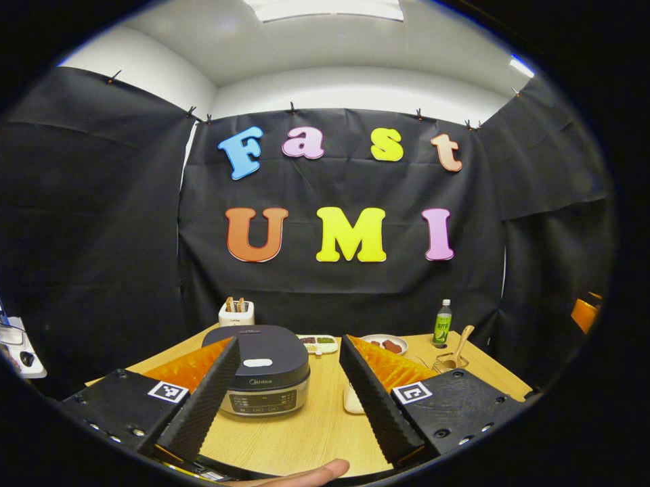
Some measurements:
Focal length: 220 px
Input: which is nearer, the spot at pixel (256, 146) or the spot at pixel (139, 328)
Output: the spot at pixel (139, 328)
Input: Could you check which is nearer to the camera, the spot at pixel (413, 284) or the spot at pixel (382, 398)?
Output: the spot at pixel (382, 398)
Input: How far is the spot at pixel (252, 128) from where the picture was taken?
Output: roughly 1061 mm
